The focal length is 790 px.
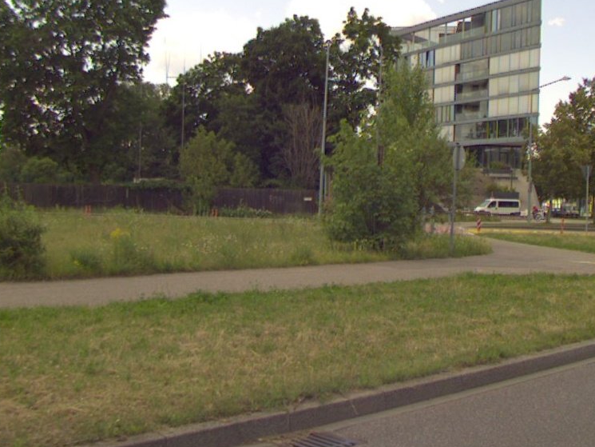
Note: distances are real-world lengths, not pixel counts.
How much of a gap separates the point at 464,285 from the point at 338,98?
1817 inches

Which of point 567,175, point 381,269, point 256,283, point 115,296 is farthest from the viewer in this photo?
point 567,175

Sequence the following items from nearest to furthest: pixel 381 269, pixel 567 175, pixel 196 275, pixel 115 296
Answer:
pixel 115 296 < pixel 196 275 < pixel 381 269 < pixel 567 175

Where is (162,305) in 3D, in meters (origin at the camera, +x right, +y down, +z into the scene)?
(-1.71, 0.99, 9.99)

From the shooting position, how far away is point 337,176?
19.2m

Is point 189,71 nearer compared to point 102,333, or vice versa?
point 102,333

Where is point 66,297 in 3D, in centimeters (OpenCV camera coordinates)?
(-312, 95, 1070)

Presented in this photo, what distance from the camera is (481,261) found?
18185 mm

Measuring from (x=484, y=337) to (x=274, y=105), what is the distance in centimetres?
5354

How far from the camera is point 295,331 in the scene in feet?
28.1

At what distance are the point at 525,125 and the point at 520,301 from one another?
54684mm

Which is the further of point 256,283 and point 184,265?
point 184,265

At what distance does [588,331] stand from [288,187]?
4814cm

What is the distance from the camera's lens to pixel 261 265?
15.5m

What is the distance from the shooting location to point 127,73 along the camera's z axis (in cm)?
6358

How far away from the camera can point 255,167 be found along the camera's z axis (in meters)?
59.1

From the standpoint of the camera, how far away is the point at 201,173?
185 feet

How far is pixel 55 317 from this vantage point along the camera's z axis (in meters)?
9.16

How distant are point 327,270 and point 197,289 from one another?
4829 mm

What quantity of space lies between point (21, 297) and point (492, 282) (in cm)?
781

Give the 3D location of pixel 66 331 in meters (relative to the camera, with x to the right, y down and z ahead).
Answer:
(-2.42, 1.08, 8.27)

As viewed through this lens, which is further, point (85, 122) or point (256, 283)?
point (85, 122)

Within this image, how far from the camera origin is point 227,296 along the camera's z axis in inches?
426
